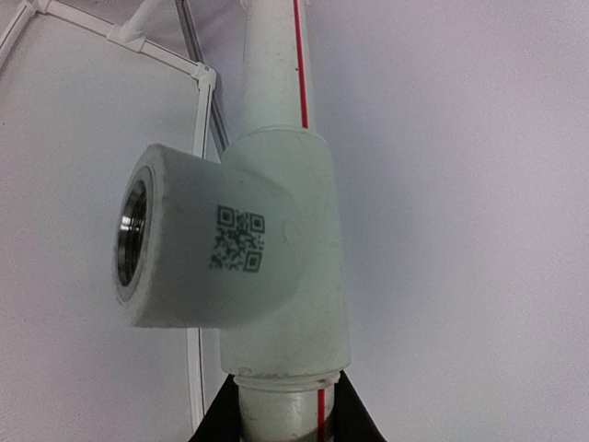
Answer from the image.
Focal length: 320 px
| more distant: the surface at column 204, row 358 or the surface at column 303, row 144 | surface at column 204, row 358 |
| camera-to-surface at column 319, row 319 distance (centimeters) | 7 |
| camera proximity the surface at column 85, row 271 vs the surface at column 316, row 70 | surface at column 85, row 271 |
